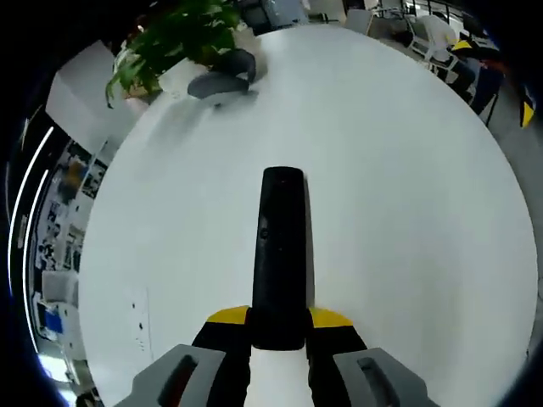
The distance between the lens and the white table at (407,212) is 13.4 centimetres.
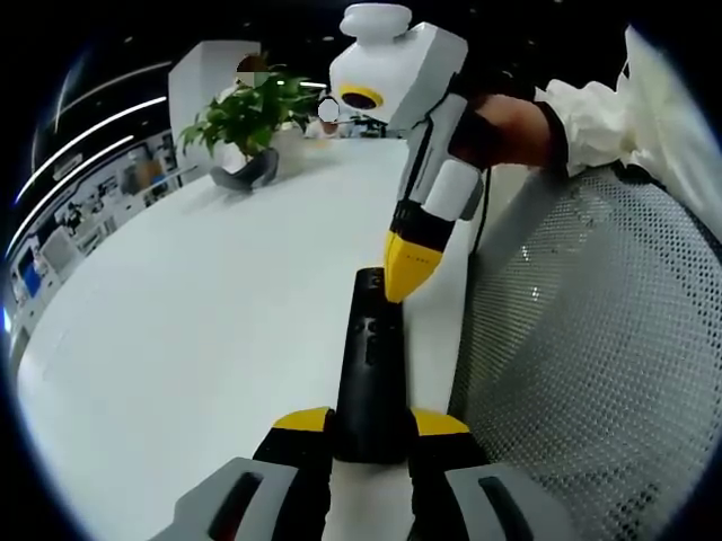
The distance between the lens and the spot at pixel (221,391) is 13.0 centimetres.
